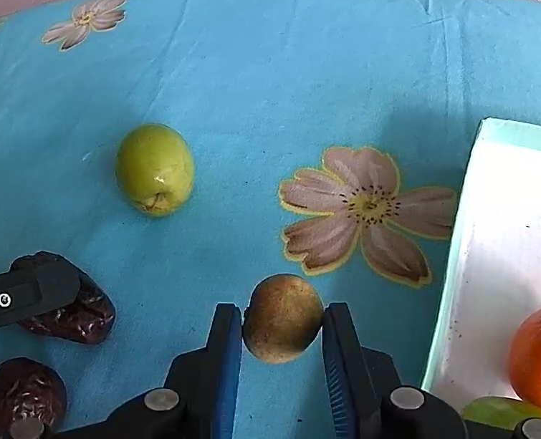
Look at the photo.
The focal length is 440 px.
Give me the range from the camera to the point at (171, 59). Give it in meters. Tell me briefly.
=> From where the picture was taken, the point at (171, 59) is about 0.278 meters away.
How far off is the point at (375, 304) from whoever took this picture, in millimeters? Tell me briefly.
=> From the viewpoint of this photo, the point at (375, 304) is 164 millimeters away.
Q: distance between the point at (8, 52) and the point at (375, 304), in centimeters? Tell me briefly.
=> Taking depth into account, the point at (8, 52) and the point at (375, 304) are 38.9 centimeters apart.
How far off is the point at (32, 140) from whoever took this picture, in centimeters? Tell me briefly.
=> The depth of the point at (32, 140) is 26.0 centimeters.
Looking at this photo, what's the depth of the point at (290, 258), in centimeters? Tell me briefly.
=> From the viewpoint of this photo, the point at (290, 258) is 18.3 centimeters away.
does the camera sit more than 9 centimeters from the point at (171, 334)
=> Yes.
